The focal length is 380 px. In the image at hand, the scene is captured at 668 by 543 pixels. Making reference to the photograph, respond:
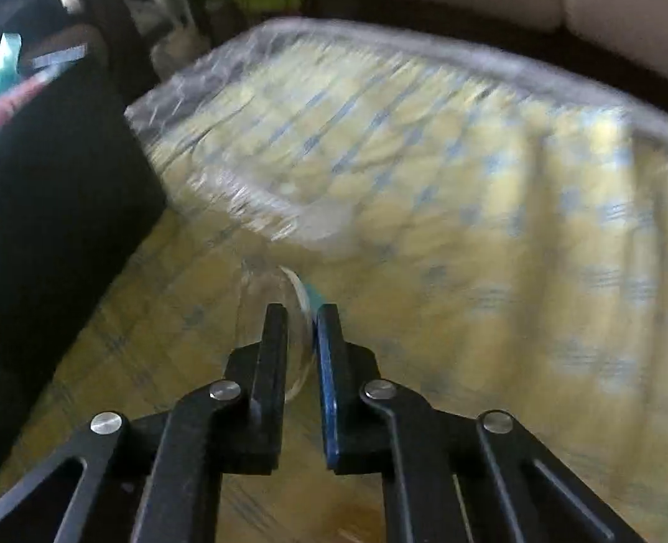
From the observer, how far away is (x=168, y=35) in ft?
3.003

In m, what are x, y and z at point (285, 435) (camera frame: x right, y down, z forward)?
(-0.019, 0.071, 0.154)

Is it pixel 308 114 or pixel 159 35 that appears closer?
pixel 308 114

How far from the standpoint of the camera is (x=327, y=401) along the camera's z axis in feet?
0.284

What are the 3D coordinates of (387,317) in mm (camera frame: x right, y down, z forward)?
(25, 22, 179)

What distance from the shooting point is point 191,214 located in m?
0.231

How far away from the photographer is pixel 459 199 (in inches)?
8.35

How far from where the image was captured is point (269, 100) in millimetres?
293

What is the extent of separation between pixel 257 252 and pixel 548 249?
0.161 metres

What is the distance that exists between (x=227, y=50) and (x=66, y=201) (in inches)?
11.86

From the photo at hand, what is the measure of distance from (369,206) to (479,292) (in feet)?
0.263

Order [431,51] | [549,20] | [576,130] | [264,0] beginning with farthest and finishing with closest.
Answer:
[264,0] > [549,20] > [431,51] > [576,130]

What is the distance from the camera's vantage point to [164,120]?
0.303 meters

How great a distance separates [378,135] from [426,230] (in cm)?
8.8

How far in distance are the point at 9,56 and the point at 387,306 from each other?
304 mm

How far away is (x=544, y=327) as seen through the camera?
0.164 m

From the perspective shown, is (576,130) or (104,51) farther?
(104,51)

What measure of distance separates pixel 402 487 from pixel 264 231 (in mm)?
177

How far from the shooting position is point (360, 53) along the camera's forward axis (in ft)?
1.063

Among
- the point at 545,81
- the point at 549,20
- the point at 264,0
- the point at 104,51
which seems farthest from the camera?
the point at 264,0

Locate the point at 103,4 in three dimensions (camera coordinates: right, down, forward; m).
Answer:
(-0.494, -0.563, 0.565)

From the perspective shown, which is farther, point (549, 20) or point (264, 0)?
point (264, 0)

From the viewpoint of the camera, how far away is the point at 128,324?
7.54 inches
